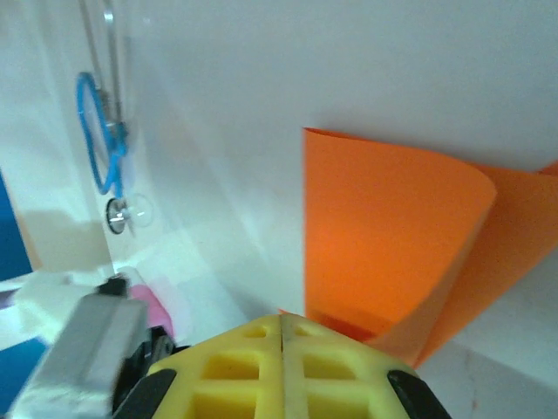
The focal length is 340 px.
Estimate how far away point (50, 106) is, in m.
0.614
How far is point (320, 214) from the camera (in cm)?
13.8
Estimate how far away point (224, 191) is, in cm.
20.5
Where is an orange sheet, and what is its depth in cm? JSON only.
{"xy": [396, 213], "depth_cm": 10.9}
